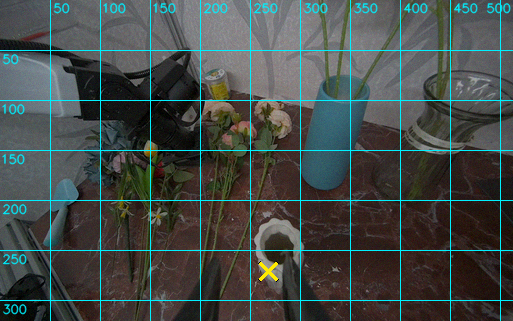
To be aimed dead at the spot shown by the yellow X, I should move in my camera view down.
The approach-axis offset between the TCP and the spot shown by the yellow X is 3 inches.
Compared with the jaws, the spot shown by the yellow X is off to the right.
